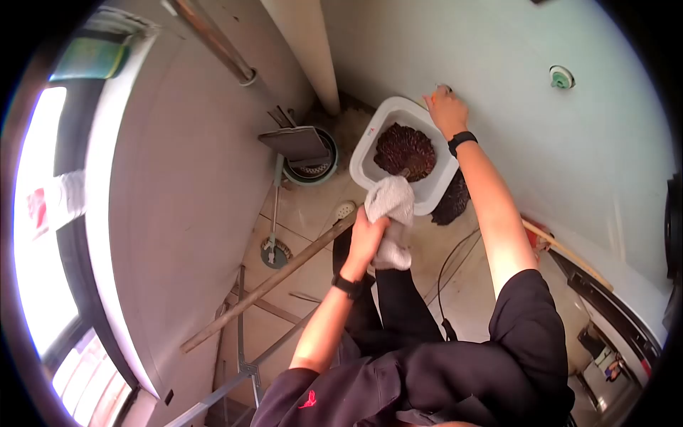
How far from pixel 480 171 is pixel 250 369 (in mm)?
911

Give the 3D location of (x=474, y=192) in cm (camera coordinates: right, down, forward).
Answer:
(21.3, -6.2, 32.3)

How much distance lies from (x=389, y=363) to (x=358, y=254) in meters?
0.193

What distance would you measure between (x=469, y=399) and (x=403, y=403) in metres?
0.067

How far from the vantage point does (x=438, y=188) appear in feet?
2.357

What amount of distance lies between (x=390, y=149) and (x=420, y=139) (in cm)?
12.2

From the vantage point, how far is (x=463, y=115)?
1.211 ft

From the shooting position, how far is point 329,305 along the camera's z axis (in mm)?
362

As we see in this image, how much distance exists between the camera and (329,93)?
24.06 inches

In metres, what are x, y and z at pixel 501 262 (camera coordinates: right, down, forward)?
(0.208, 0.045, 0.243)

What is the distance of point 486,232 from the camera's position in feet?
0.927

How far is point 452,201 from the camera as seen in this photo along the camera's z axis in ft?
3.281

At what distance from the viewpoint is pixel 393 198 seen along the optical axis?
0.404m

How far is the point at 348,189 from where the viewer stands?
1049 millimetres

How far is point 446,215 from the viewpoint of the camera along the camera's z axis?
1.068 meters

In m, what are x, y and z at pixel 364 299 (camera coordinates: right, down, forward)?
(0.050, 0.226, 0.677)

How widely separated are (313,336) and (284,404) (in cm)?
14.3

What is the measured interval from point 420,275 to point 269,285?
3.125 ft
